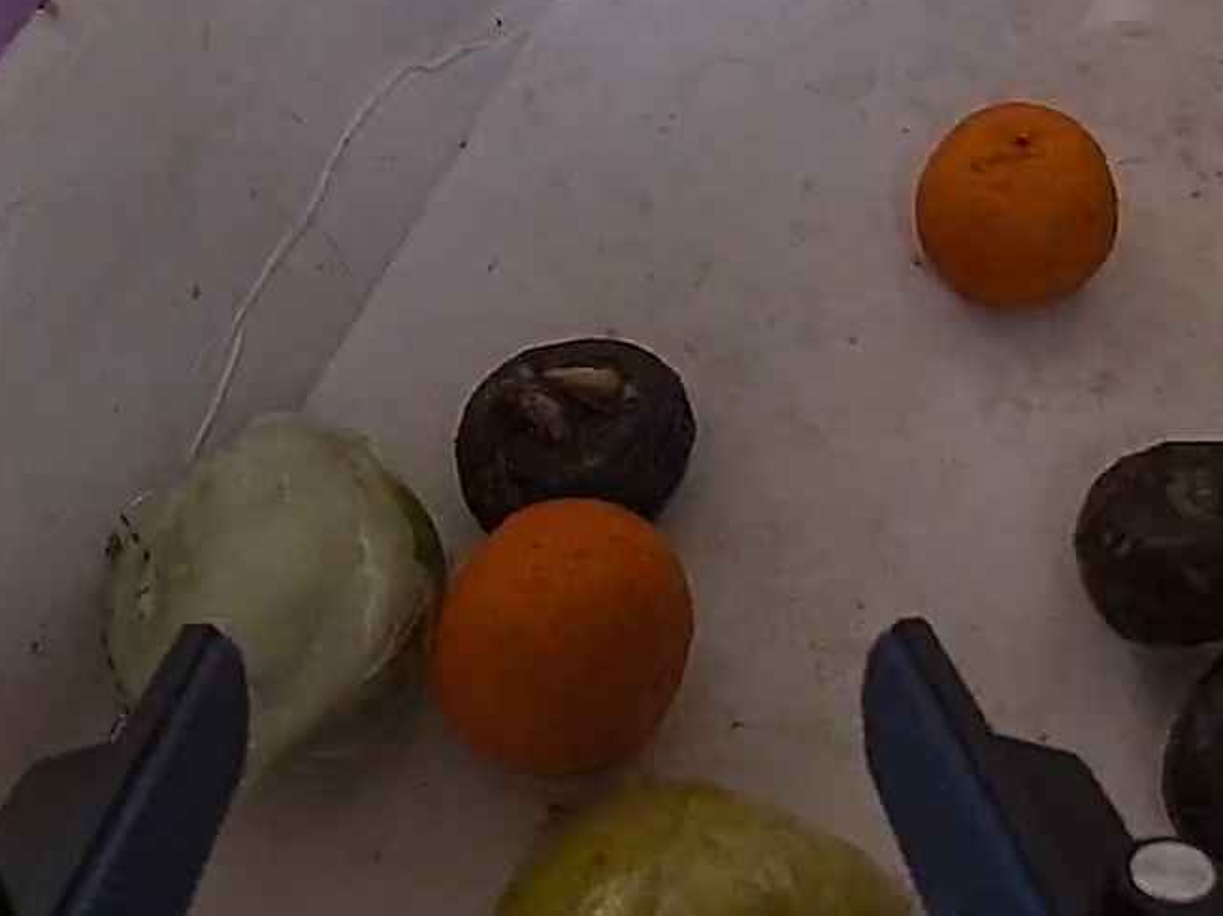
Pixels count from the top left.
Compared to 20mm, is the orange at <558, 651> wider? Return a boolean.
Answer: True
